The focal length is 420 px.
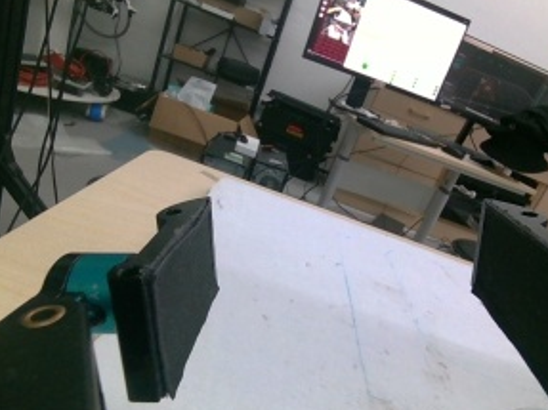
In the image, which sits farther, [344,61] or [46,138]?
[344,61]

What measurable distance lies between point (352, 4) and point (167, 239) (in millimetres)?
1790

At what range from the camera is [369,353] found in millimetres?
252

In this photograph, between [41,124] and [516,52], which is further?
[516,52]

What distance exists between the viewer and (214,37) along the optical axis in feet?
10.65

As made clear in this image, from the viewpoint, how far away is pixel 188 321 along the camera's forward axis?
3.31 inches

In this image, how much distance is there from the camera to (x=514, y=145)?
5.298 feet

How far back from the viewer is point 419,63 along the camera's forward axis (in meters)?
1.74

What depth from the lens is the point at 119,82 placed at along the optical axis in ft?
10.07

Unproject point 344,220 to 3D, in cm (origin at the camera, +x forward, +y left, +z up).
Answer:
(46.4, -8.0, -1.7)

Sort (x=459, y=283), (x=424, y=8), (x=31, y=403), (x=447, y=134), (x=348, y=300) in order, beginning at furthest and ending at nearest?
(x=447, y=134) → (x=424, y=8) → (x=459, y=283) → (x=348, y=300) → (x=31, y=403)

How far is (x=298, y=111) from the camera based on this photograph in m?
2.80

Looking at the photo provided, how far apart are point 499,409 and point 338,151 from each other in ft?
5.71

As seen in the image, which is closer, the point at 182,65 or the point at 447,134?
the point at 447,134

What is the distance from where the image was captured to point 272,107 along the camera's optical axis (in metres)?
2.86

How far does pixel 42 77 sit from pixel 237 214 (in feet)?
8.23

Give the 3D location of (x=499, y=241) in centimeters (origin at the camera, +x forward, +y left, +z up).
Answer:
(9.4, -5.3, -0.9)

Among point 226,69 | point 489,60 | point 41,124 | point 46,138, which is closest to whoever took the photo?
point 46,138

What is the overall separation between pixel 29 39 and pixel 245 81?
1311mm

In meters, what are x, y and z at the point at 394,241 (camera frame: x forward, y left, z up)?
(0.457, -0.136, -0.041)

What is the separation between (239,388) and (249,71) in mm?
3012

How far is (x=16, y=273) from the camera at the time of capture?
23.7 cm

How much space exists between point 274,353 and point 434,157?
4.818 feet
